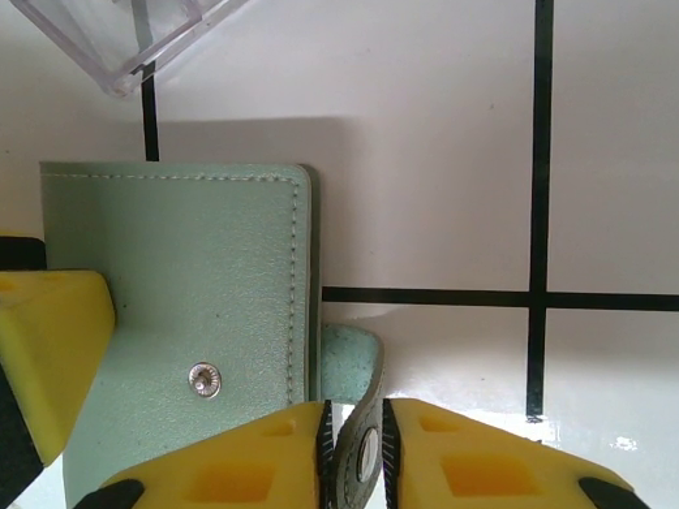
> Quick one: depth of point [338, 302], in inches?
5.3in.
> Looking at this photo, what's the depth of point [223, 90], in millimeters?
131mm.
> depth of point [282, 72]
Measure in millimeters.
127mm.
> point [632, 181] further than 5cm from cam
Yes.
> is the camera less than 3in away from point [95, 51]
No.
